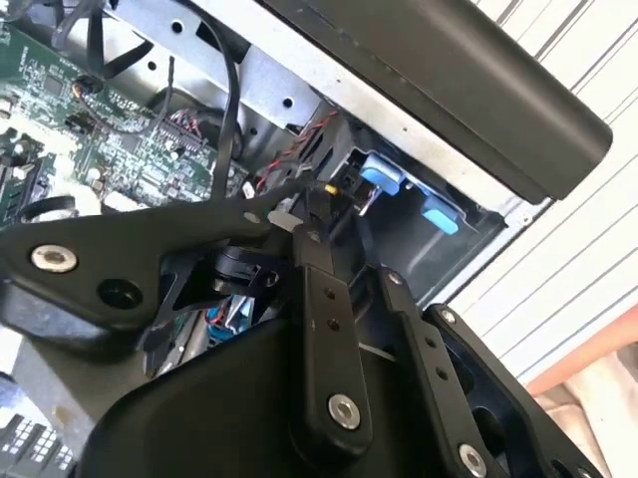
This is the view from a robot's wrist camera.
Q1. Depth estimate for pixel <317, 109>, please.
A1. 0.199 meters.

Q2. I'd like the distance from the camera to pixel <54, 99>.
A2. 0.273 meters.

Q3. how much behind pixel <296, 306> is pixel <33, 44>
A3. 0.168 meters.

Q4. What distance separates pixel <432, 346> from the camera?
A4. 0.094 meters.

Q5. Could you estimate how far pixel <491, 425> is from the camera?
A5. 0.094 meters.

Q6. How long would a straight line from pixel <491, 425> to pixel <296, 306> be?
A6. 0.055 meters.

